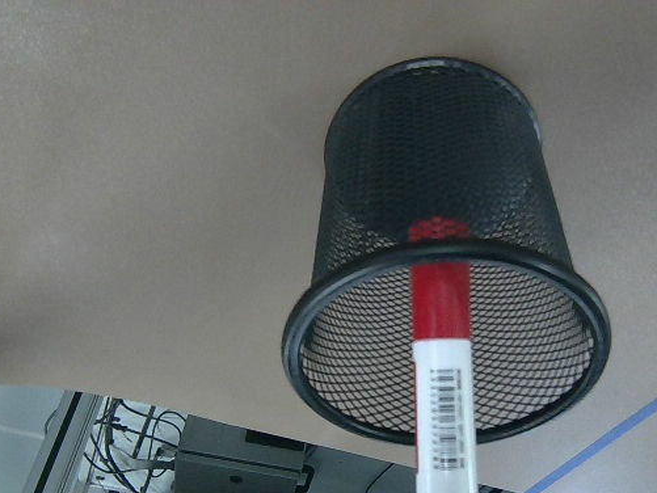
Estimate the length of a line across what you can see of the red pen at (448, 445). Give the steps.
Real size ≈ 1.4 cm
Edge pixels: (416, 446), (475, 445)
Apparent size = sqrt((475 - 416)^2 + (446 - 445)^2) = 59 px
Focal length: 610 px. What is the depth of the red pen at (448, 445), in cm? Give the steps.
Distance from the camera = focal length * real size / apparent size = 610 * 1.4 / 59 = 14.5 cm
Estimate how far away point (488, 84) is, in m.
0.21
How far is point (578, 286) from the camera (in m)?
0.16
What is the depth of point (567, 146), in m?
0.24
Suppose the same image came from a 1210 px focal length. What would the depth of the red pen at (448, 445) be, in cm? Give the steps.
Distance from the camera = focal length * real size / apparent size = 1210 * 1.4 / 59 = 28.7 cm
